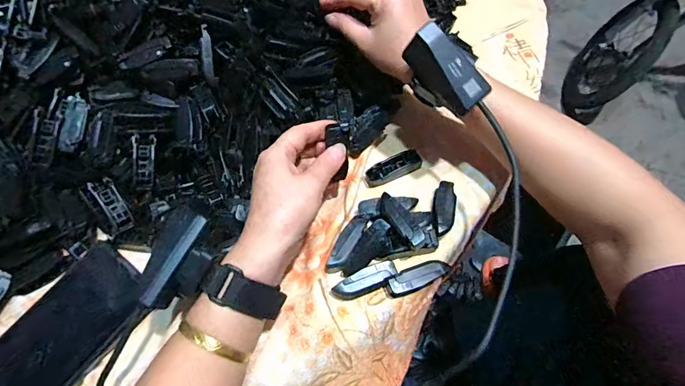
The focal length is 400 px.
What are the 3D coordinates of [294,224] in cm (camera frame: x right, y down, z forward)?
(-3.4, 2.3, 28.6)

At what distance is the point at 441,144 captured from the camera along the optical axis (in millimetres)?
410

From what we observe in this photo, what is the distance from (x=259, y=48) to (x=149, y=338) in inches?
10.83

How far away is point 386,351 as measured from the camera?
0.362 meters

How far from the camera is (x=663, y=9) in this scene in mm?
1166

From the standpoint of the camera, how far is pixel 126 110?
35.8 centimetres

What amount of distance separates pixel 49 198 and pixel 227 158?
0.156 m

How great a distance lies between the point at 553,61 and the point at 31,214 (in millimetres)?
1815

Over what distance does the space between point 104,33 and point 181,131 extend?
0.107m

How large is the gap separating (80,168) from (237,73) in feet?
0.527

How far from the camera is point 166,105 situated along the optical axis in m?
0.365

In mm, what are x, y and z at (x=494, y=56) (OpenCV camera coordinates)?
(179, -161, 472)

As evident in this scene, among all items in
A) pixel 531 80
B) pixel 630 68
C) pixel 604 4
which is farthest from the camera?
pixel 604 4

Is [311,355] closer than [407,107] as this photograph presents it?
Yes

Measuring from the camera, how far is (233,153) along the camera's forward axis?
36.8 cm

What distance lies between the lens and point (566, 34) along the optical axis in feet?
5.406

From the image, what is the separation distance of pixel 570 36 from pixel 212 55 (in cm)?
171.0

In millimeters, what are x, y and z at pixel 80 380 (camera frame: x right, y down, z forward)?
(-202, 144, 308)

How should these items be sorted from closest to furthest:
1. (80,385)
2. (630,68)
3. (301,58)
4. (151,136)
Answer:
1. (80,385)
2. (151,136)
3. (301,58)
4. (630,68)

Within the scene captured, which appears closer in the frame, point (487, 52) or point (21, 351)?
point (21, 351)

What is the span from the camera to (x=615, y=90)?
1.350 meters

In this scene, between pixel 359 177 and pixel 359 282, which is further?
pixel 359 177

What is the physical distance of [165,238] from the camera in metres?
0.345
